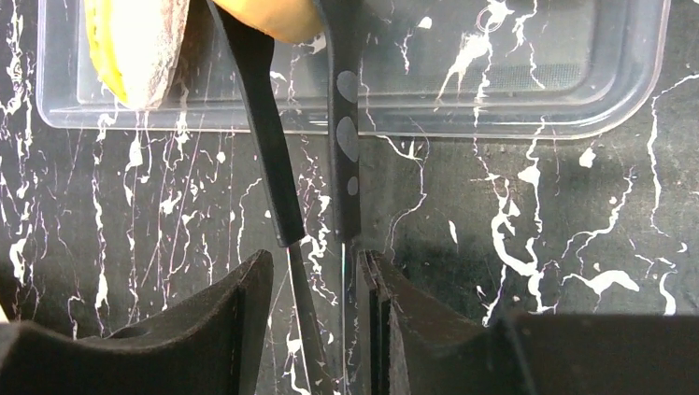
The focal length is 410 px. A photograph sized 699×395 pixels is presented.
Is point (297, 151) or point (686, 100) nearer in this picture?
point (686, 100)

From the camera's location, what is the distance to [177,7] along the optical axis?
209mm

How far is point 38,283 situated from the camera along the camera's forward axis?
1.103 ft

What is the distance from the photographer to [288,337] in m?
0.22

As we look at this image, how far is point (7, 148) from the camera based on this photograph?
1.169 ft

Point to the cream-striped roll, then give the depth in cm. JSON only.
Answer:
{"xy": [136, 40], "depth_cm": 20.4}

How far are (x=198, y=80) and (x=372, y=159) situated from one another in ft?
0.42

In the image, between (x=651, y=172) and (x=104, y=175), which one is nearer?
(x=651, y=172)

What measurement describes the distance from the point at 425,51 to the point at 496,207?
77 millimetres

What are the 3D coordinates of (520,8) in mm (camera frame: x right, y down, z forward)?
(70, -77, 170)

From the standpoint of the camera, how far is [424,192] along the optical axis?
0.616 feet

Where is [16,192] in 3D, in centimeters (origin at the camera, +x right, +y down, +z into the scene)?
(-30.0, -0.4, 35.1)

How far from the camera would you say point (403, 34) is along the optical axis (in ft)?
0.63

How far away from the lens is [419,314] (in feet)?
0.28

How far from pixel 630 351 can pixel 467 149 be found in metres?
0.15

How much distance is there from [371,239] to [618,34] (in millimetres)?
128

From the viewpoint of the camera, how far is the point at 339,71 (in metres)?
0.14

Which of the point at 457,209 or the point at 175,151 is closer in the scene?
the point at 457,209
